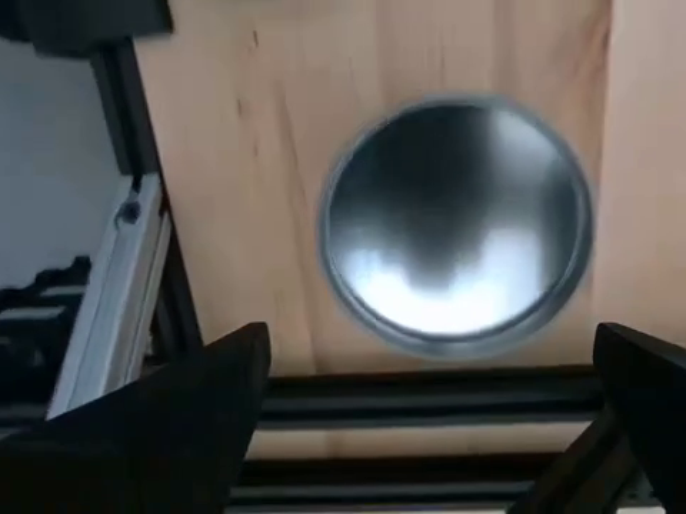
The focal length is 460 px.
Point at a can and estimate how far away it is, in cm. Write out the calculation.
Position in the image: (458, 226)
Opposite edges: (363, 322), (554, 131)
Size in the image = sqrt((554 - 363)**2 + (322 - 131)**2) = 270 px
Actual size ~ 11.8 cm
Distance = focal length * actual size / size in the image = 460 * 11.8 / 270 = 20.1 cm
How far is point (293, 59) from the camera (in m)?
0.181
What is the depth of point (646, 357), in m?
0.088
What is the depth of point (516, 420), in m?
0.215
